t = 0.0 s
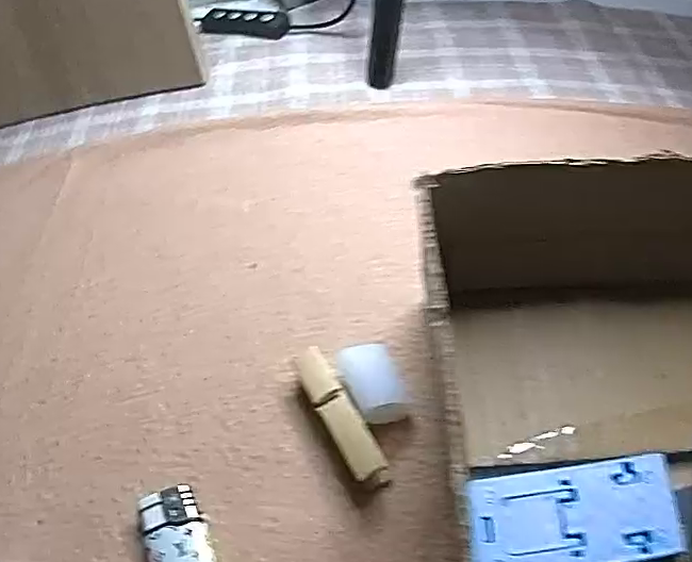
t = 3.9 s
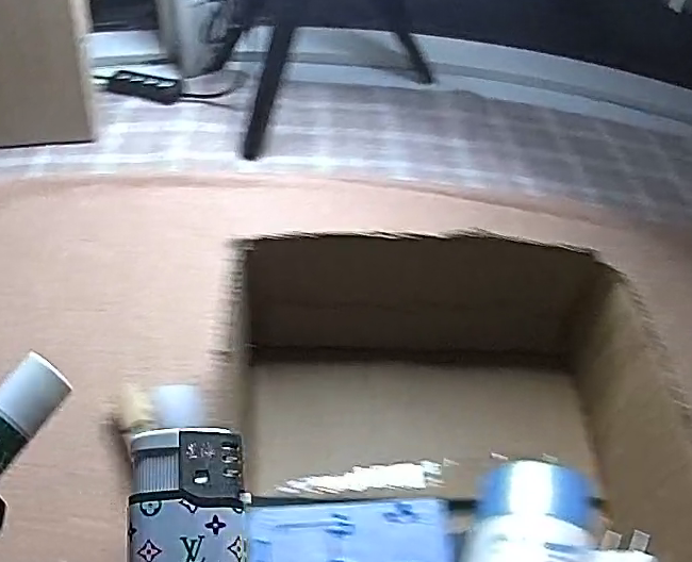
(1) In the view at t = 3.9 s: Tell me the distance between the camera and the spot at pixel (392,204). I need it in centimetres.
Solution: 38.9
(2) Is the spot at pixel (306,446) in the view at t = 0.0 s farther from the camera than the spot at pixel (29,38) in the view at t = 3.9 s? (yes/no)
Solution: no
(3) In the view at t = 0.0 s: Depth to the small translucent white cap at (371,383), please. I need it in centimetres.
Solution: 23.6
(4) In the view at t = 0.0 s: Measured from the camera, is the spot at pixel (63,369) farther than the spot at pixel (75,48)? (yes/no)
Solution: no
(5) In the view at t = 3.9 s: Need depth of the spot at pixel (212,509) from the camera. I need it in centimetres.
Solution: 11.2
